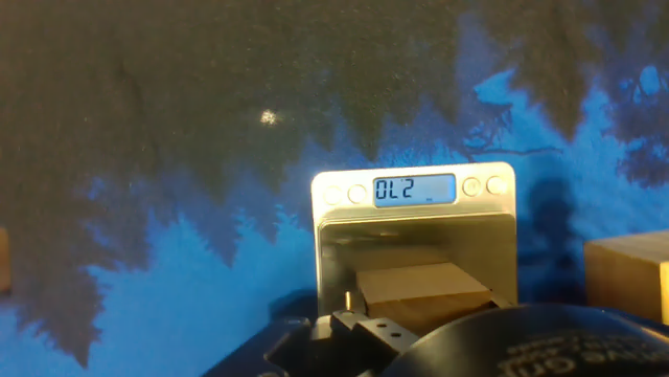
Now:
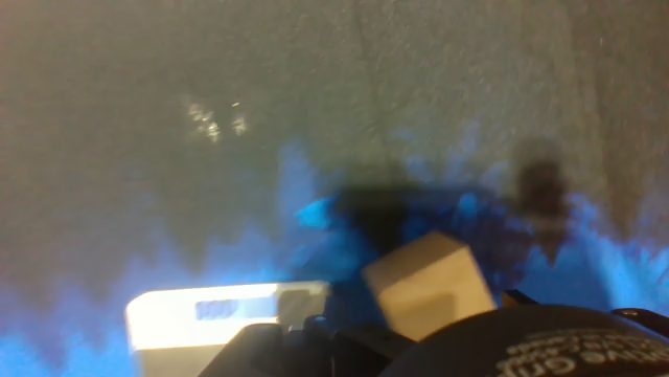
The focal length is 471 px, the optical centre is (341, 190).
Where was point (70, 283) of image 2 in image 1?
[248, 164]
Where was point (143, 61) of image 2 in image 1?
out of view
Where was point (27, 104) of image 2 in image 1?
out of view
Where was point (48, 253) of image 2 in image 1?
[227, 133]
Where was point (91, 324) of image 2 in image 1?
[269, 207]
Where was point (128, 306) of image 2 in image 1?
[305, 188]
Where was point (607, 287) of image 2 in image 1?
out of view
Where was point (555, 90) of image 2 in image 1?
out of view
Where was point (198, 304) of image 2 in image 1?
[379, 183]
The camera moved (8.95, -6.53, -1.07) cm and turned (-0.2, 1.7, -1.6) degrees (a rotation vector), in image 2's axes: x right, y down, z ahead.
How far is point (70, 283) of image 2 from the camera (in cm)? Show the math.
Same point in image 1: (248, 164)
Lens distortion: small
Without the rotation = (248, 164) rotated by (0.2, -1.7, 1.6) degrees = (234, 159)
Parallax in x = 234 - 70 = 164 px
Pixels from centre = 234 - 341 = -107 px
Depth = (focal length · move right - pixels from centre · move ahead) / parallax = (471 · 8.95 - (-107) · (-1.07)) / 164 = (4215.45 - 114.49) / 164 = 4100.96 / 164 = 25.0 cm
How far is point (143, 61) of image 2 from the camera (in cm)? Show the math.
Same point in image 1: out of view, so can't triangulate
Depth ≈ 24.6 cm
